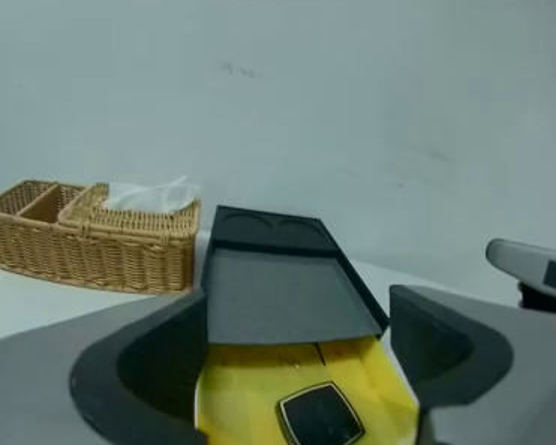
Question: If I drew a straight line from the spot at (399, 107) to the wicker basket at (98, 232), how long would it be?
(1) 53.4cm (2) 31.0cm (3) 18.0cm (4) 10.4cm
Answer: (1)

Question: Check which of the wicker basket at (98, 232) and the spot at (143, 265) is farther from the camera.
(1) the wicker basket at (98, 232) (2) the spot at (143, 265)
Answer: (2)

Question: Next: the spot at (272, 319) or the spot at (403, 307), which is closer to the camera?
(1) the spot at (272, 319) (2) the spot at (403, 307)
Answer: (2)

Question: Report the depth value at the spot at (307, 162).
(1) 21.6cm (2) 82.9cm (3) 42.3cm (4) 11.0cm
Answer: (3)

Question: For the log: distance between the spot at (272, 319) and the spot at (403, 307)?
(1) 19.3cm (2) 29.4cm
Answer: (1)

Question: Tell me how far into the scene the spot at (349, 3) sits, measured from the camera.
(1) 28.3cm (2) 4.7cm (3) 8.6cm (4) 15.6cm
Answer: (1)

Question: For this image, determine the depth of the spot at (251, 241).
(1) 34.2cm (2) 23.5cm
Answer: (1)

